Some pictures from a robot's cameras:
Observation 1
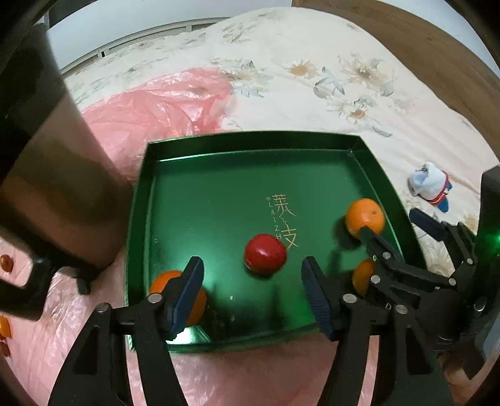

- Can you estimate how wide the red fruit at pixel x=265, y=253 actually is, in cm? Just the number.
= 3.3
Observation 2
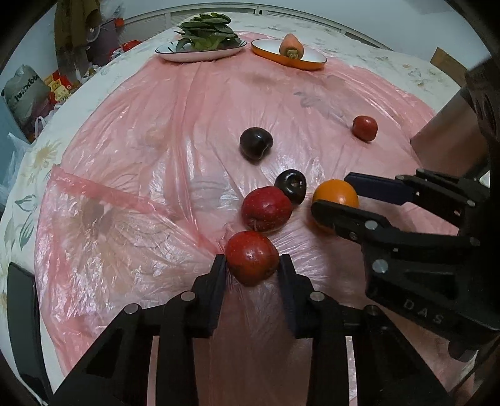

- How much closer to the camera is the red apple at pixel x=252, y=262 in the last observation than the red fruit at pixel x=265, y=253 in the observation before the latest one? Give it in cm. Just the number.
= 4.0
